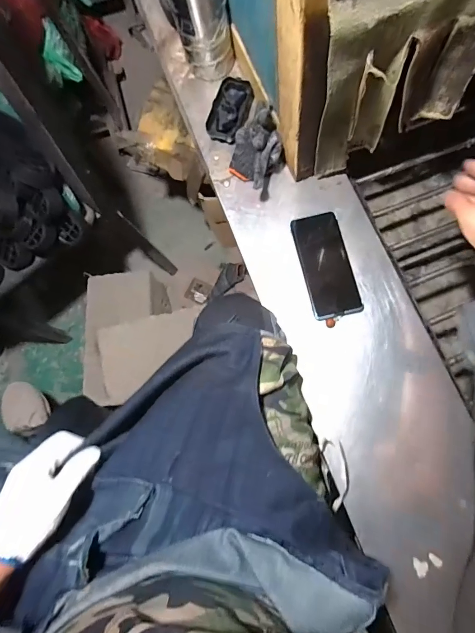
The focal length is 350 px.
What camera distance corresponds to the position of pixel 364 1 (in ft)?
1.013

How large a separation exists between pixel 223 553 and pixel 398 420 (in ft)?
0.909

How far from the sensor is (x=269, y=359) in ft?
1.420

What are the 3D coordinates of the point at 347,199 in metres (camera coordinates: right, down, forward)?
(0.180, -0.188, 0.548)

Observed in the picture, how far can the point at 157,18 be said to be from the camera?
2.215 feet

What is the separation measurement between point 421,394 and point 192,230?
1.029 meters

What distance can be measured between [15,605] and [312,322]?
47.2 cm

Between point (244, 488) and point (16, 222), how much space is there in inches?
28.89

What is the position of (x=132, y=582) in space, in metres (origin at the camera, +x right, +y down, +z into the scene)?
(-0.096, 0.252, 0.355)

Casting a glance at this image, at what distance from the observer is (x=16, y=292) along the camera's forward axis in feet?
4.143

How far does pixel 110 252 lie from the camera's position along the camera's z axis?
1283mm

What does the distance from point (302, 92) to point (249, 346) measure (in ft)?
0.982

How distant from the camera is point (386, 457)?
0.471m

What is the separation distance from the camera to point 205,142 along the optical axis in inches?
23.96

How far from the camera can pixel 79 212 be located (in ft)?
2.809

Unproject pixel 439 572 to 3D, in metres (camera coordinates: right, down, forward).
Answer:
(0.255, 0.320, 0.424)

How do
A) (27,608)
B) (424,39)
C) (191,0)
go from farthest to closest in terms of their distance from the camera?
(191,0)
(27,608)
(424,39)

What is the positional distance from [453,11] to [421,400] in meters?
0.454

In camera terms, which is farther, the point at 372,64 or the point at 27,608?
the point at 27,608

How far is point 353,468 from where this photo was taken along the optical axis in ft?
1.525

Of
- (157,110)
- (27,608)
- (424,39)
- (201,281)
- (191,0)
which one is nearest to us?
(424,39)

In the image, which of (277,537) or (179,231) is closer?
(277,537)

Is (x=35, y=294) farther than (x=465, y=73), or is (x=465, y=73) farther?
(x=35, y=294)
